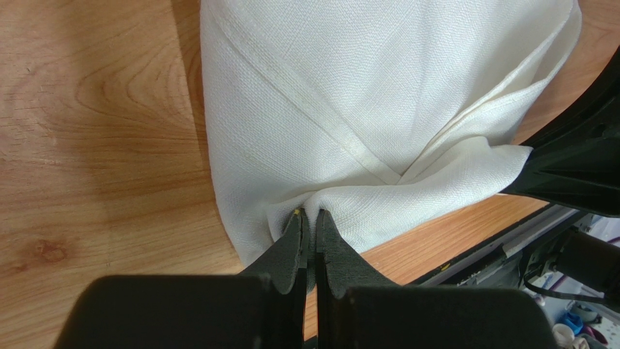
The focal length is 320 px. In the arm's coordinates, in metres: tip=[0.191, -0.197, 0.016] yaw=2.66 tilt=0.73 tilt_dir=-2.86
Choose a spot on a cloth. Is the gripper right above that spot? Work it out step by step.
Cloth: pixel (371, 93)
Spot straight below the gripper: (300, 207)
Error right in the image ≈ 0.040 m
Error up in the image ≈ 0.053 m
Image right, in the arm's axes = (cos(yaw), sin(yaw)) = (cos(2.66), sin(2.66)) = (-0.886, 0.463)
Image up, in the arm's axes = (-sin(yaw), cos(yaw)) = (-0.463, -0.886)
Move = error right * image right + error up * image up = 0.040 * (-0.886, 0.463) + 0.053 * (-0.463, -0.886) = (-0.060, -0.028) m
New position = tip + move = (0.191, -0.197) + (-0.060, -0.028) = (0.131, -0.225) m
Length of the move = sqrt((-0.060)^2 + (-0.028)^2) = 0.066 m
Lined up (within 0.02 m)? 0.066 >= 0.02, so no
